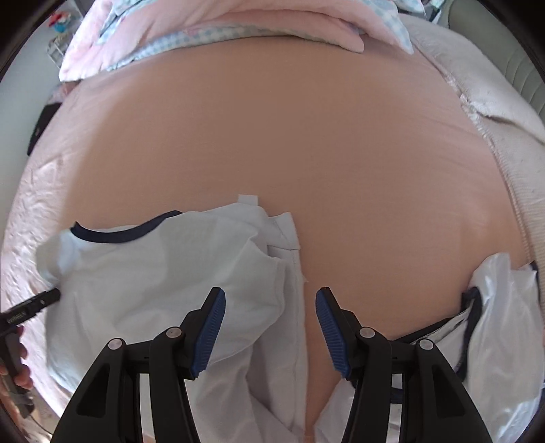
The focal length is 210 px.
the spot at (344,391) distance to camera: 13.3 cm
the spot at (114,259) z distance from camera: 18.5 cm
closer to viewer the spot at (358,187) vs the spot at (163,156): The spot at (358,187)
